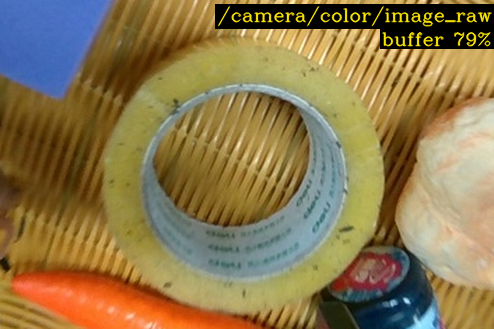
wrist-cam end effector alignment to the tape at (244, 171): Right 35 millimetres, up 23 millimetres
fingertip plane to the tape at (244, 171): 93 millimetres
